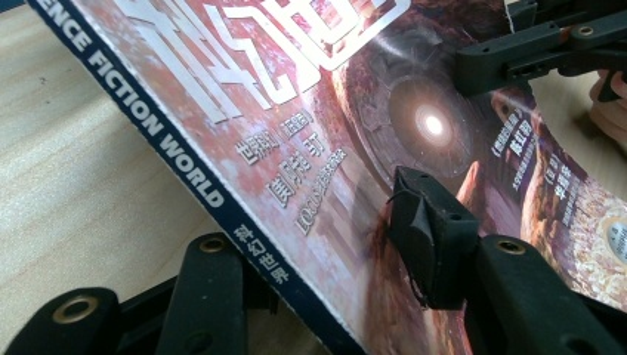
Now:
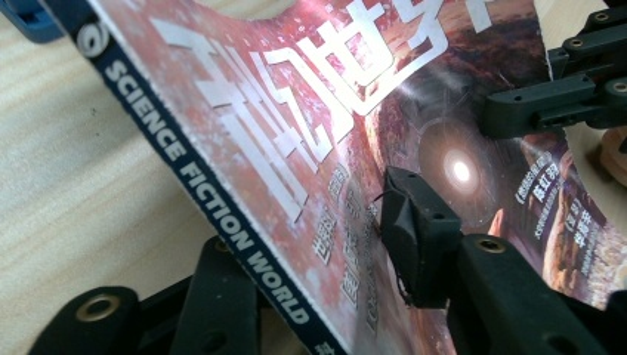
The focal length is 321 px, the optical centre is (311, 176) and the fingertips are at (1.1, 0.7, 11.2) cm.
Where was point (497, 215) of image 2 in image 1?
[472, 166]
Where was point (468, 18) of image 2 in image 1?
out of view
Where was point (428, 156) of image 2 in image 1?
[398, 109]
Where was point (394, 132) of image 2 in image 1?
[362, 86]
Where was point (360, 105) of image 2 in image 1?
[326, 61]
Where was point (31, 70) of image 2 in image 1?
out of view
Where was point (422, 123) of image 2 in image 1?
[391, 80]
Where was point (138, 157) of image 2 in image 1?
[90, 124]
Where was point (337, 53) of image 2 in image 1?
[303, 13]
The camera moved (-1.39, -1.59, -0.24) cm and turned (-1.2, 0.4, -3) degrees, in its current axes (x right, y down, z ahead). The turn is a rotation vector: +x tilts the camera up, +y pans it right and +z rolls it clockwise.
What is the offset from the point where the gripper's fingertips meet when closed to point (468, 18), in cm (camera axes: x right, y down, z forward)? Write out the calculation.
In image 1: out of view, so can't triangulate
Depth ≈ 14.2 cm
Right of the camera = (x − centre x) × depth / focal length = (468 − 311) × 14.2 / 321 = 6.9 cm
Down from the camera = (y − centre y) × depth / focal length = (18 − 176) × 14.2 / 321 = -7.0 cm
Offset = (right, down, depth) − fingertips = (6.9, -7.0, 14.2) − (1.1, 0.7, 11.2) = (5.8, -7.7, 3.0) cm
If I closed now, would that point be between the fingertips? no
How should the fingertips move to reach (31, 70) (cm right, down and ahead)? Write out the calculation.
In image 1: out of view, so can't triangulate
Depth ≈ 9.8 cm
Right of the camera = (x − centre x) × depth / focal length = (31 − 311) × 9.8 / 321 = -8.5 cm
Down from the camera = (y − centre y) × depth / focal length = (70 − 176) × 9.8 / 321 = -3.2 cm
Offset = (right, down, depth) − fingertips = (-8.5, -3.2, 9.8) − (1.1, 0.7, 11.2) = (-9.6, -3.9, -1.4) cm
If I closed now, would that point be between the fingertips? no
